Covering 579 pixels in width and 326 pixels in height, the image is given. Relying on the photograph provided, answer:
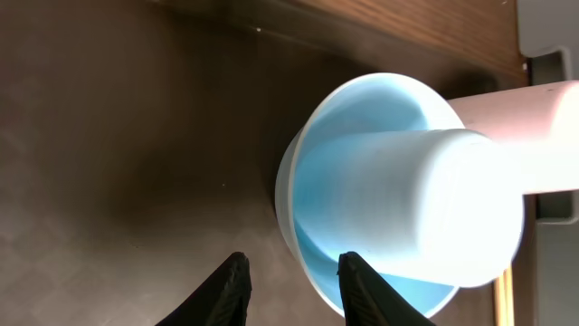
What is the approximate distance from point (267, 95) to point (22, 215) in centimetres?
12.3

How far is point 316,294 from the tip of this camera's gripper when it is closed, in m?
0.088

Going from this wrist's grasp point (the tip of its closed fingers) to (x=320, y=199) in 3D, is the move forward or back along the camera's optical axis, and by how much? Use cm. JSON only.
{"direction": "forward", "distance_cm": 4.4}

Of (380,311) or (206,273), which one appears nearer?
(380,311)

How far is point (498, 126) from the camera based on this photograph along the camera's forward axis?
0.534 ft

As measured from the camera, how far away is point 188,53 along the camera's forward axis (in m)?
0.151

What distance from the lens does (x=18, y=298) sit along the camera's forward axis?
4.58 inches

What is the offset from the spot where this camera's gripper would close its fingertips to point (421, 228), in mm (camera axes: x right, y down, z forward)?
(45, -12, 4)

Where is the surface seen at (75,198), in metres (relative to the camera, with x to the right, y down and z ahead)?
(-0.094, 0.015, 0.126)

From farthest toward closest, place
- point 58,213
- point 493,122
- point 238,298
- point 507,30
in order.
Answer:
1. point 507,30
2. point 493,122
3. point 58,213
4. point 238,298

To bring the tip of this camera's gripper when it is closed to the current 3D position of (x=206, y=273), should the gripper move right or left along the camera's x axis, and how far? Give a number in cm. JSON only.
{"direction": "left", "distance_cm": 4.2}

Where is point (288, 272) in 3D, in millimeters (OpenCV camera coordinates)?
(-2, 61, 164)

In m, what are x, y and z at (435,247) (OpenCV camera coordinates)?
(0.049, 0.029, 0.101)

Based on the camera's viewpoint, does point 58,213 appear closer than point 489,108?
Yes

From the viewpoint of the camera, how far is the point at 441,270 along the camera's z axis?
102mm

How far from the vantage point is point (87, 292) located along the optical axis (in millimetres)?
126

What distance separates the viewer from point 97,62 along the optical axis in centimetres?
13.3

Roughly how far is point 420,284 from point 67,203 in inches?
6.41

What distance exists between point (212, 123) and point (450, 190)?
0.373ft

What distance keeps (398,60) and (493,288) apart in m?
0.196

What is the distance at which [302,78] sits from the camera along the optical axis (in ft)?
0.581

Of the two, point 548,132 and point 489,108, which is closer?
point 548,132

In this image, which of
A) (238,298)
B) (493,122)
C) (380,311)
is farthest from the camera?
(493,122)

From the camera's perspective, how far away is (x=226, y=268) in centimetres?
7.9

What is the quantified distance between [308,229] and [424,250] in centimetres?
6.0

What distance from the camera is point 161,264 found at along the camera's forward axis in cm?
13.9

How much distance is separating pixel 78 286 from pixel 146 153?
0.063 meters
